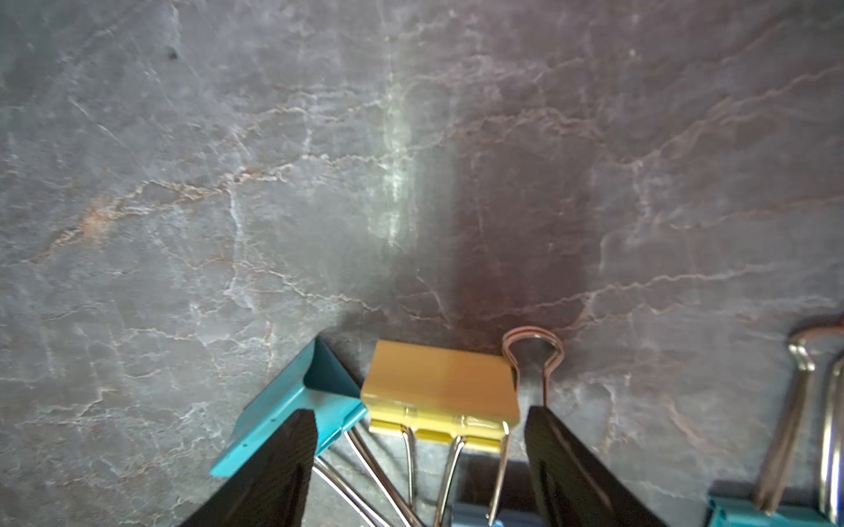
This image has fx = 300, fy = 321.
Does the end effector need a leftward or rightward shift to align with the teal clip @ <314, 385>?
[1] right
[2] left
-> [2]
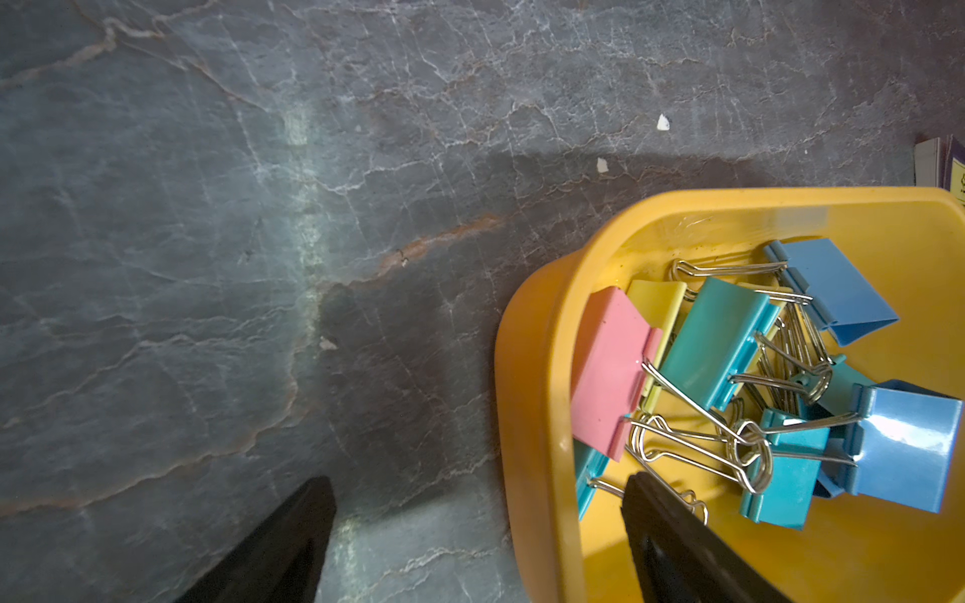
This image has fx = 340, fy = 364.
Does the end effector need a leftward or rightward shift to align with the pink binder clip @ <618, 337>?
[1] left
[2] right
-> [2]
